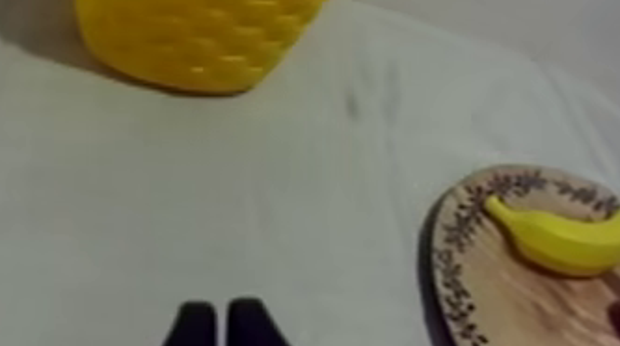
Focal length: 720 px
Report the point-to-point distance between pixel <136, 69> and pixel <527, 10>. Report lengths in cm. Return JSON.
Answer: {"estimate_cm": 47}
What depth does the camera see pixel <84, 159> at? Report lengths in cm. Return JSON.
Answer: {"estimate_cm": 41}
distance from camera to pixel <144, 266>? Report lengths in cm. Return JSON.
Answer: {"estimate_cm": 36}
Compare the depth of pixel <544, 335> and pixel <527, 10>. Which is farther? Return JSON.
Answer: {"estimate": "pixel <527, 10>"}
100 cm: is pixel <136, 69> farther than that from the camera? Return JSON.
Answer: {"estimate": false}
